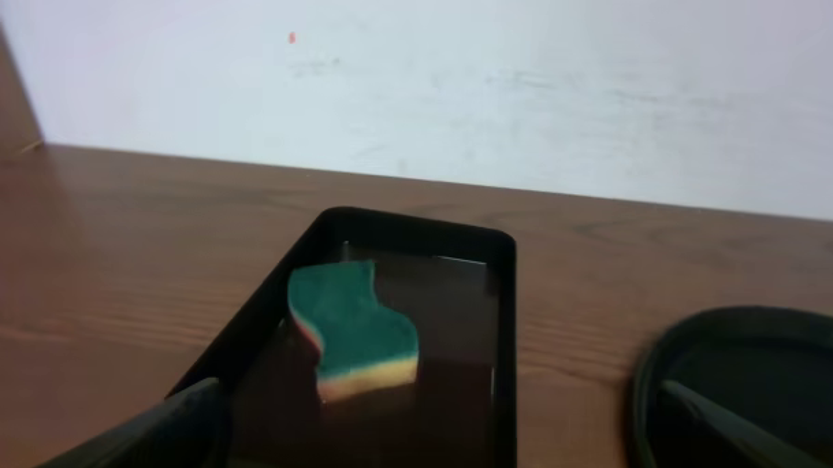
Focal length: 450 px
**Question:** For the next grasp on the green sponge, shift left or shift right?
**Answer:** left

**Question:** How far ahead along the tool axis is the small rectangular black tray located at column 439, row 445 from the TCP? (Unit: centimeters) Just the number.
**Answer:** 11.7

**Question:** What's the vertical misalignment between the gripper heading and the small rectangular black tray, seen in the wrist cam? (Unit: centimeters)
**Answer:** down by 15.3

